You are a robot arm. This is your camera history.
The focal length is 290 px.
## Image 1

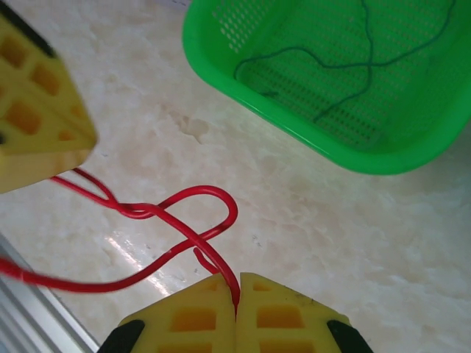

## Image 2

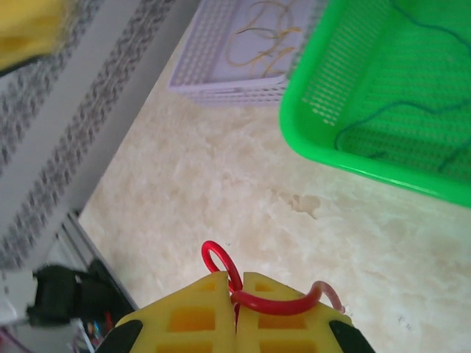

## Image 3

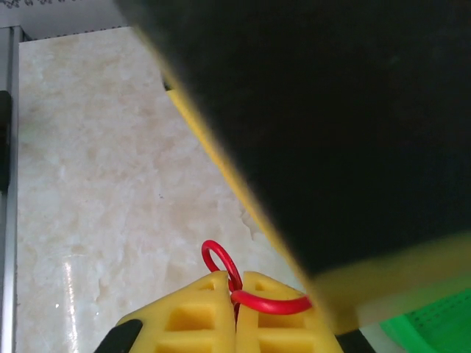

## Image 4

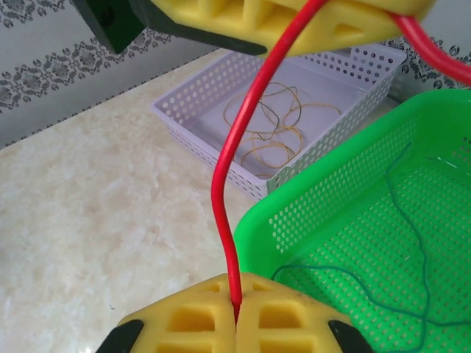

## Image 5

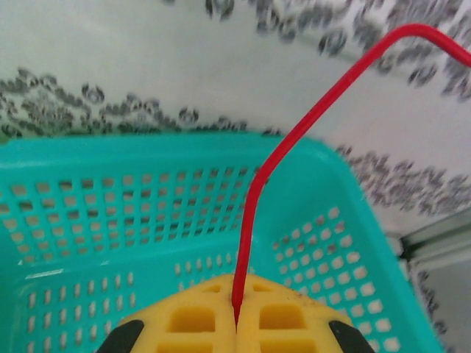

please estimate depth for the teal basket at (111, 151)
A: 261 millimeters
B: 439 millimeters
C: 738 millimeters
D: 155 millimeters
D

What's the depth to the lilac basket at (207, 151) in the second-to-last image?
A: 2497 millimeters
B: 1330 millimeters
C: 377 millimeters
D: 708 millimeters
C

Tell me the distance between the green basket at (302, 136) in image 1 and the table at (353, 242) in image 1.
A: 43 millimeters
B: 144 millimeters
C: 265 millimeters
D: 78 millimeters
B

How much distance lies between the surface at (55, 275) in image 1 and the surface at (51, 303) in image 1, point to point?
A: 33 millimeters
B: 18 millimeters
A

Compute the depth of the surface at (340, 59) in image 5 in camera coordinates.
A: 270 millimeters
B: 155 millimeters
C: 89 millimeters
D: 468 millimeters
B

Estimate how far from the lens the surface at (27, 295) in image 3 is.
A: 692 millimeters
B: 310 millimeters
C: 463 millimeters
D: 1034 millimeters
B

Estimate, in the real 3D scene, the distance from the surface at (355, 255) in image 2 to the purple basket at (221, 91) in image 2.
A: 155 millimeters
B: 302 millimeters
B

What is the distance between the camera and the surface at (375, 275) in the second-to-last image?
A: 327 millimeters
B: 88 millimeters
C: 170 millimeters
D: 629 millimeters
A

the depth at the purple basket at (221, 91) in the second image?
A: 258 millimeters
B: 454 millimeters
B

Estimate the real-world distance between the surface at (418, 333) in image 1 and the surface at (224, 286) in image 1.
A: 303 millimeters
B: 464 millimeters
A

